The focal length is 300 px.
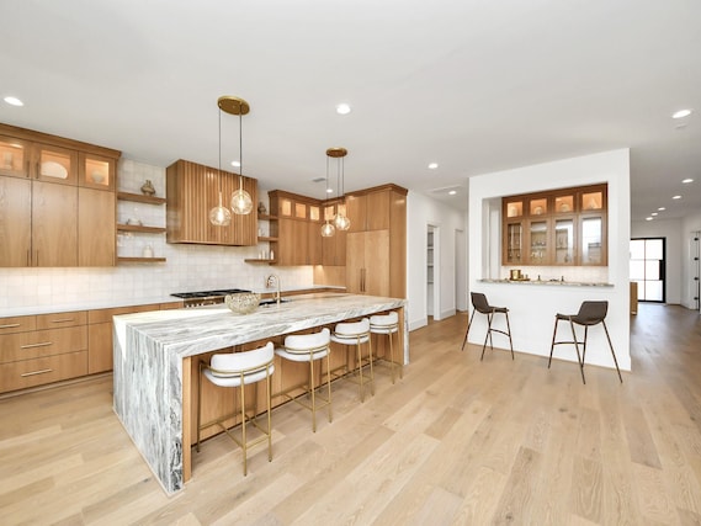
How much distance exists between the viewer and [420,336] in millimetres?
5229

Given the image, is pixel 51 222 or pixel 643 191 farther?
pixel 643 191

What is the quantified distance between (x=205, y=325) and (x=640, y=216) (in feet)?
36.9

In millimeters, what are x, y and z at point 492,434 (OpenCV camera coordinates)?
(1065, 1302, 2347)

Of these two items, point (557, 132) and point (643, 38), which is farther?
point (557, 132)

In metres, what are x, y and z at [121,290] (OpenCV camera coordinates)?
(-2.99, 0.35, 3.75)

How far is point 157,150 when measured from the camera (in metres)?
3.52

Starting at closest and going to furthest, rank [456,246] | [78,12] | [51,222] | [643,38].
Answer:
1. [78,12]
2. [643,38]
3. [51,222]
4. [456,246]

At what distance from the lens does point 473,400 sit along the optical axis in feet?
9.49

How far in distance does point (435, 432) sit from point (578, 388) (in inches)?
75.5

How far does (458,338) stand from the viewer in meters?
5.17

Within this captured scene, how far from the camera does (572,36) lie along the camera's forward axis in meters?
1.88

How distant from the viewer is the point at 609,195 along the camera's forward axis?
12.6 feet

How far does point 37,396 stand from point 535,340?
584cm

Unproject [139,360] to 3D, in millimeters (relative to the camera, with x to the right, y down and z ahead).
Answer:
(-1433, 660, 1961)

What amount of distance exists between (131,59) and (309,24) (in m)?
1.25

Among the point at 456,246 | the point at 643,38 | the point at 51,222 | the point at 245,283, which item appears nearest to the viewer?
the point at 643,38

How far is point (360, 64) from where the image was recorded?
6.82ft

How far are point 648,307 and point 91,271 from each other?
41.6 ft

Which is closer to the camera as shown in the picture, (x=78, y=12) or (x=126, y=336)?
(x=78, y=12)

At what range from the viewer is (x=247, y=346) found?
2.34m

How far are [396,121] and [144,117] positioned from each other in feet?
7.75

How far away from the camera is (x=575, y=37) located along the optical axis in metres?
1.89
